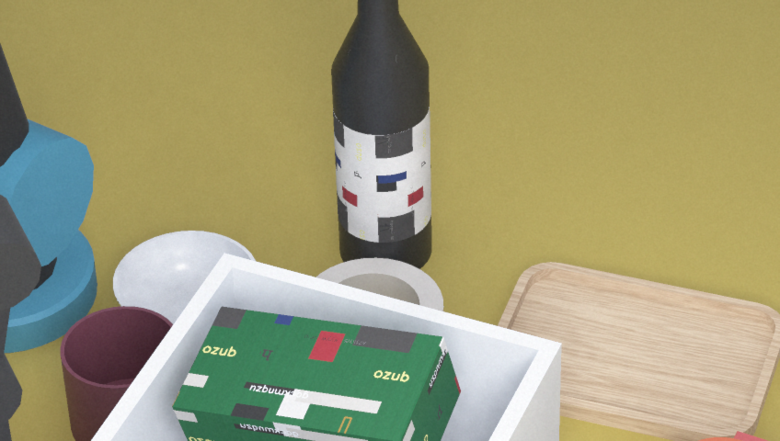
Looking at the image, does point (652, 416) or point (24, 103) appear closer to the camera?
point (652, 416)

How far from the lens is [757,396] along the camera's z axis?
201.8 centimetres

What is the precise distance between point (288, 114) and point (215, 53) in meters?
0.11

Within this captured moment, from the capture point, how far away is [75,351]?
201.4 cm

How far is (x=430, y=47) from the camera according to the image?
239.0cm

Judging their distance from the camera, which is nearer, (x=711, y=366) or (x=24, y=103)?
(x=711, y=366)

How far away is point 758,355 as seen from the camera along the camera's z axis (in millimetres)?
2070

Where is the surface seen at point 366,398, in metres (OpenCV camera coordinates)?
(-0.016, 0.118, 1.765)

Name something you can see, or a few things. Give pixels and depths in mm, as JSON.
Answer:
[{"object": "tray", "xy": [650, 351], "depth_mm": 2076}]

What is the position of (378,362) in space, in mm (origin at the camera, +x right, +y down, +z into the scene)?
(-8, 96, 1784)

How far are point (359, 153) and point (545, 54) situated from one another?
14.17 inches

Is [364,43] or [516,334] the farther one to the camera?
[364,43]

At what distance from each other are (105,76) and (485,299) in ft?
1.48

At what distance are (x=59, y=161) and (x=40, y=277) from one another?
0.381ft

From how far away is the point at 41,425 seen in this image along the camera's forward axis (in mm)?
2033

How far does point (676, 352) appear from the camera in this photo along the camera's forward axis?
6.805 ft

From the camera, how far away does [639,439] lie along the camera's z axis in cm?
200.7

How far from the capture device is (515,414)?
5.869ft
